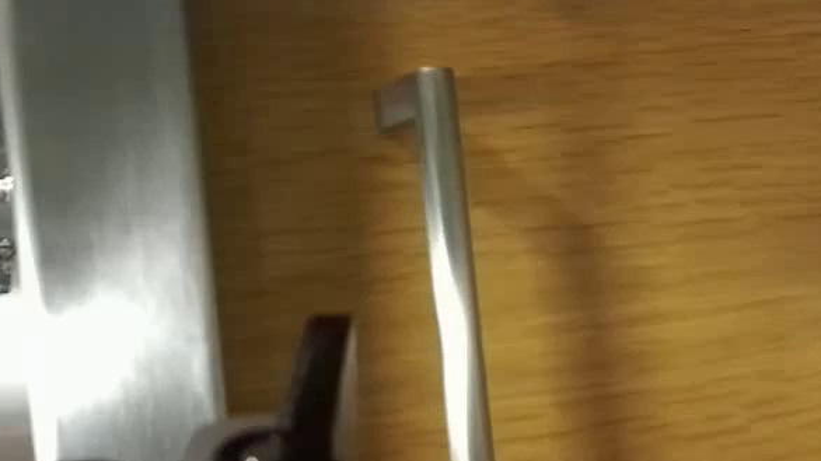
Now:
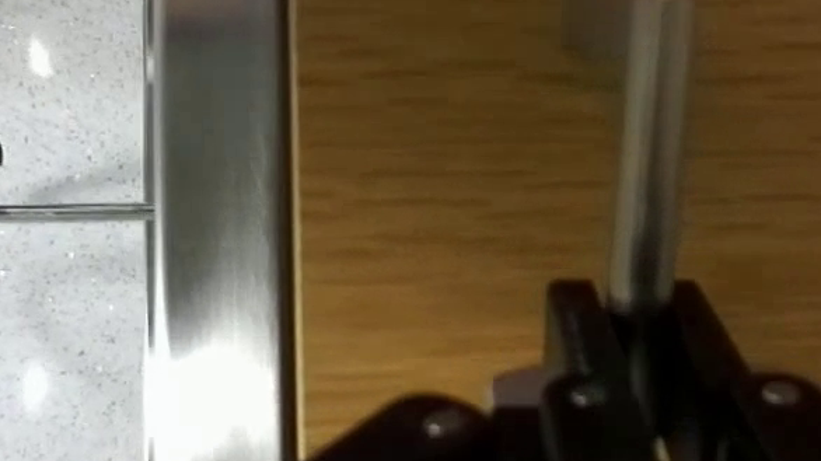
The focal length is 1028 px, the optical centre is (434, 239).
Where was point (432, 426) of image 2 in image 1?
on the gripper
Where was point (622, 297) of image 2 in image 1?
moved
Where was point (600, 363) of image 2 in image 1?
on the gripper
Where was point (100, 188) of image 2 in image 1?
out of view
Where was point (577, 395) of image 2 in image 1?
on the gripper
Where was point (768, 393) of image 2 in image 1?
on the gripper
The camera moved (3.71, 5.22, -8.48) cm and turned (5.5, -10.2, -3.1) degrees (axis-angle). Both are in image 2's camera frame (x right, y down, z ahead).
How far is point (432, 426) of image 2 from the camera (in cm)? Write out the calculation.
Match in image 1: it moves with the camera, so can't triangulate
Depth by eye ~ 11.8 cm
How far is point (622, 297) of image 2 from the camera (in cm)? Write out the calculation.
Match in image 1: it moved, so can't triangulate
Depth by eye ~ 17.1 cm
